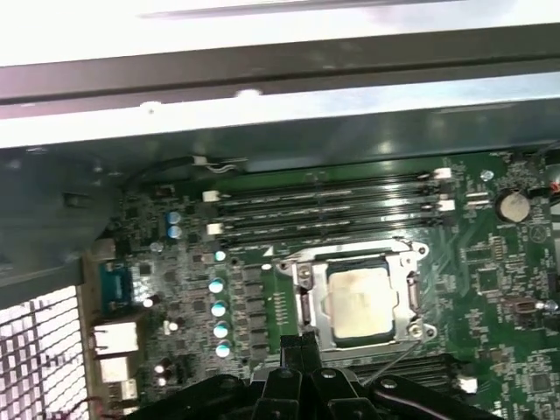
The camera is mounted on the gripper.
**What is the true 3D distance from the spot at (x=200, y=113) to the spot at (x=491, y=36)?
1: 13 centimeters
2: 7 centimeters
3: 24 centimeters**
2

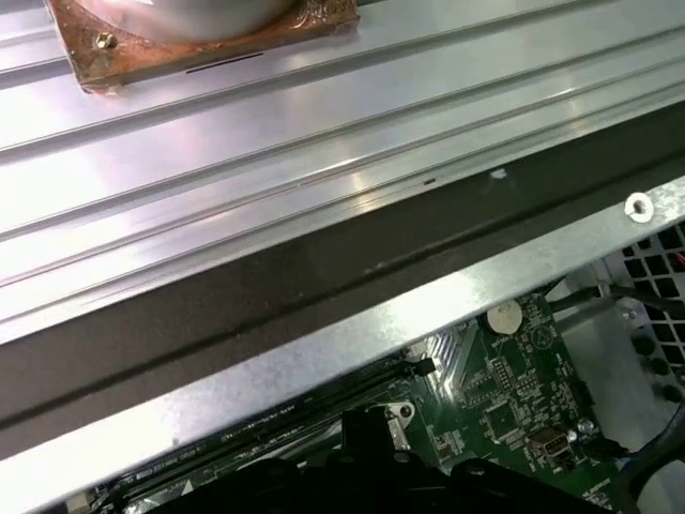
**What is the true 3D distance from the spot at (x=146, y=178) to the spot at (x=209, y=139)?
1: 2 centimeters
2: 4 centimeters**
2

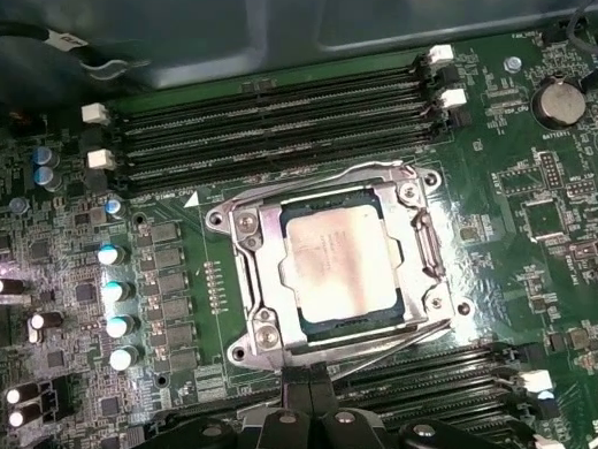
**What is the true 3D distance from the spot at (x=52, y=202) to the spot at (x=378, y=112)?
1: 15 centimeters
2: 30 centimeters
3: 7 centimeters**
1

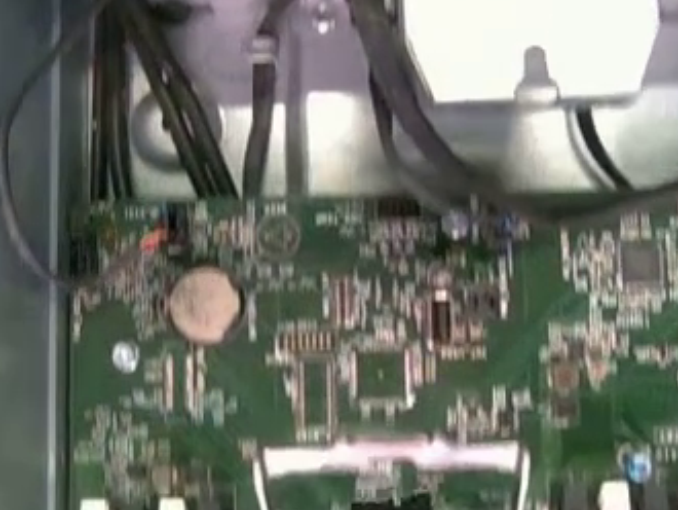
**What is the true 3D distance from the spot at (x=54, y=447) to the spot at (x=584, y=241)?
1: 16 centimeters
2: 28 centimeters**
1

